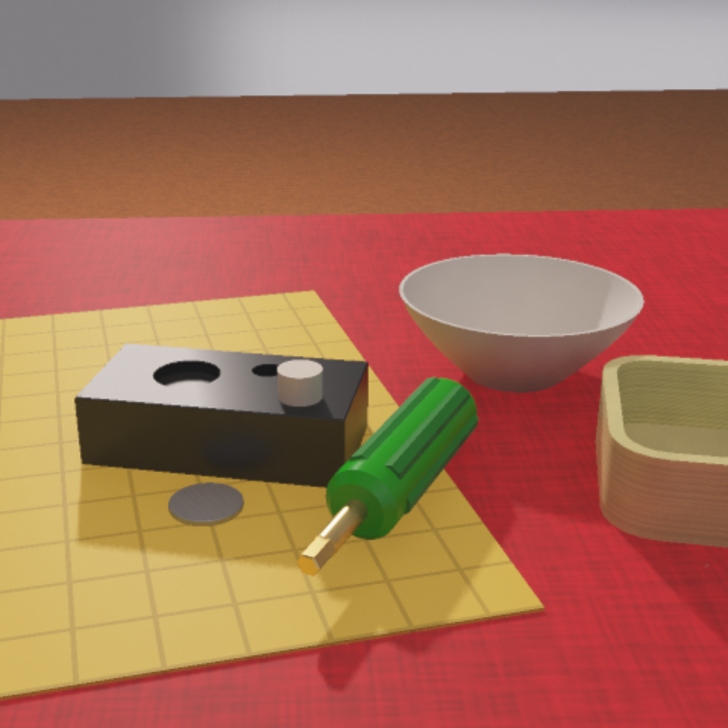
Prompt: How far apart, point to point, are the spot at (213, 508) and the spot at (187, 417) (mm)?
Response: 32

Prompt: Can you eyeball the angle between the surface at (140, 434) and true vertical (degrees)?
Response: 0

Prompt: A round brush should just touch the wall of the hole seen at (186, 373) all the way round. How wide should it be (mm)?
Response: 23

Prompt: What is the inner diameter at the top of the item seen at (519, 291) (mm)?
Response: 89

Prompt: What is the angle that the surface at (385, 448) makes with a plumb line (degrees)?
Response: 82

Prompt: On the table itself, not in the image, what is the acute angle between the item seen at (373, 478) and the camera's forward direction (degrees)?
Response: 24

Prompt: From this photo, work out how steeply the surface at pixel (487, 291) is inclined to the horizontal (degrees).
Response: 52

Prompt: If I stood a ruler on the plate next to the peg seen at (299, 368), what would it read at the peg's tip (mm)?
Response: 10

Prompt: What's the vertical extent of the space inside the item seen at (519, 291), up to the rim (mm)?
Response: 31

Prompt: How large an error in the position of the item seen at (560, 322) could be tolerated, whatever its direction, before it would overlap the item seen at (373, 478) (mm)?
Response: 23

